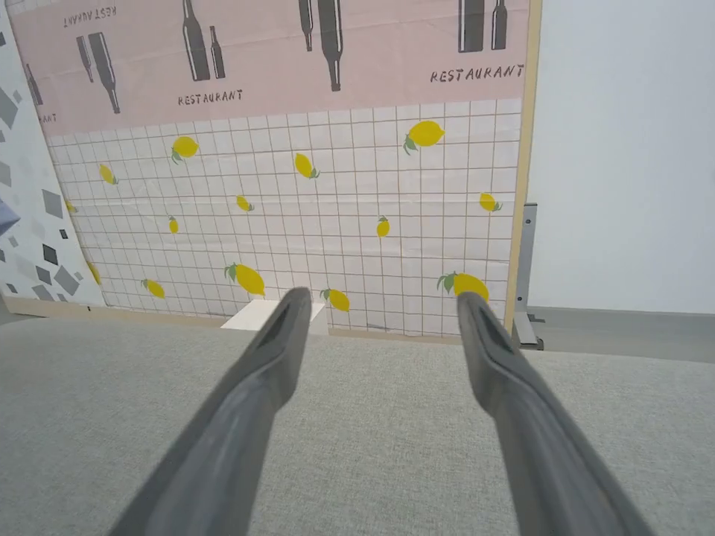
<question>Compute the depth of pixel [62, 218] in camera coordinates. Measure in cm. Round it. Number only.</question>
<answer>110</answer>
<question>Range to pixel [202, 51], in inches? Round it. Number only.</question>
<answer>31</answer>
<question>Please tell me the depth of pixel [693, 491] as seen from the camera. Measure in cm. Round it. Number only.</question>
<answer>21</answer>
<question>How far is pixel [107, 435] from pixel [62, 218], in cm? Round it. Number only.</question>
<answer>110</answer>
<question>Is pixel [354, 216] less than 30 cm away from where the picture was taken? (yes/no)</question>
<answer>No</answer>
